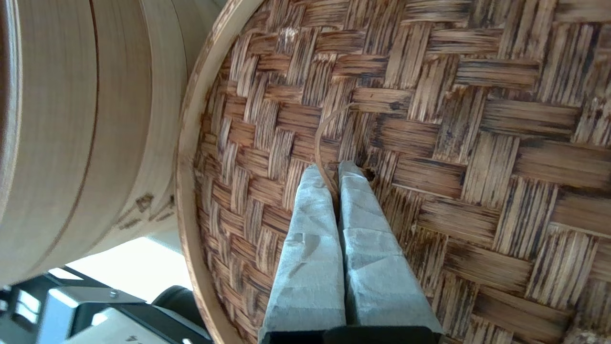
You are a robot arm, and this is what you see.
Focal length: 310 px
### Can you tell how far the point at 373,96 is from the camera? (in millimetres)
That's 134 millimetres.

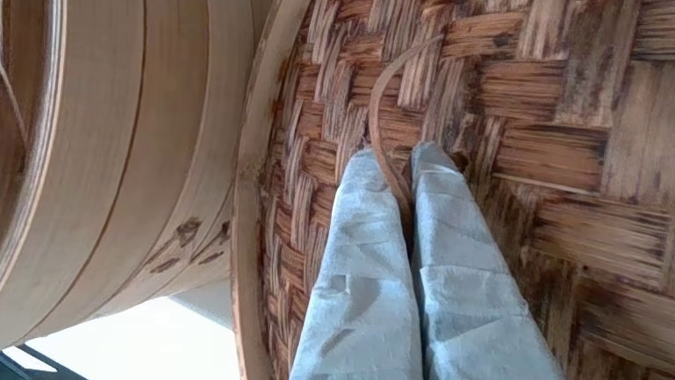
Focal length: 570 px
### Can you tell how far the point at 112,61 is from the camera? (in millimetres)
That's 183 millimetres.

